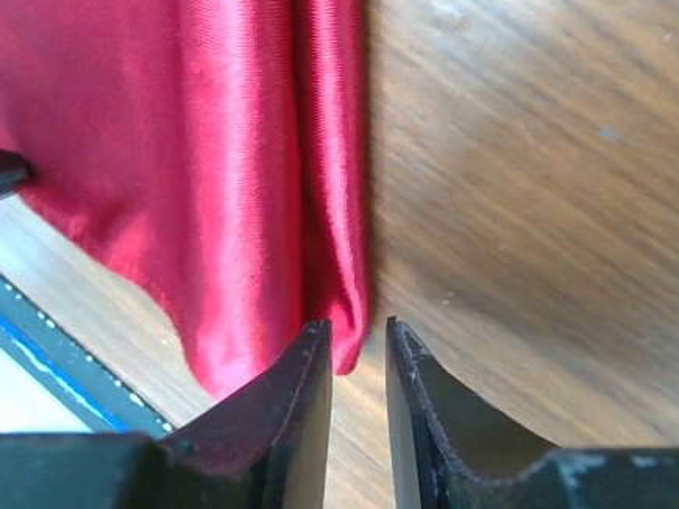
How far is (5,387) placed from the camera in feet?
1.75

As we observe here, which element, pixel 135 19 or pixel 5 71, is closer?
pixel 135 19

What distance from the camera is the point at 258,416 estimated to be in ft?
0.28

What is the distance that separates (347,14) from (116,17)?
0.08 metres

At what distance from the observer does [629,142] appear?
0.346 ft

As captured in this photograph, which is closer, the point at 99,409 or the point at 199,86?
the point at 199,86

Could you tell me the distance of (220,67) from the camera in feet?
0.42

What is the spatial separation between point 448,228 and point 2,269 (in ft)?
1.02

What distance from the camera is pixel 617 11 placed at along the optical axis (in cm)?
9.4

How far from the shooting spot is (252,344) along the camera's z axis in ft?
0.54

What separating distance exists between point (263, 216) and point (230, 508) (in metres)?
0.10

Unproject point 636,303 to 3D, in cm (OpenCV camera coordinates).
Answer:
(6.1, 1.0, 12.4)

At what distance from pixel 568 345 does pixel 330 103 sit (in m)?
0.08

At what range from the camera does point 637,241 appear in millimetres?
115

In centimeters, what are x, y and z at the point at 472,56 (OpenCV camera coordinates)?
(2.5, -3.7, 11.3)

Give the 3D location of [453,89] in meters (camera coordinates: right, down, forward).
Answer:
(0.022, -0.032, 0.120)

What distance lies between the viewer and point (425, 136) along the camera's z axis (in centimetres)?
13.0

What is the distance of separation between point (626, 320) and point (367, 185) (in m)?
0.07

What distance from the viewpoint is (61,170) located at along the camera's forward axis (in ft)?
0.76

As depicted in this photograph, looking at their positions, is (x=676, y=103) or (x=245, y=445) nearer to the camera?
(x=245, y=445)

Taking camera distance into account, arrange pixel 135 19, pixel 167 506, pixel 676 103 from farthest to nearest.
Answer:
pixel 135 19 > pixel 676 103 > pixel 167 506

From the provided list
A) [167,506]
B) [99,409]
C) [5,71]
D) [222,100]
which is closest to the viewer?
[167,506]

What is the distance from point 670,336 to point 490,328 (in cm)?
4.2
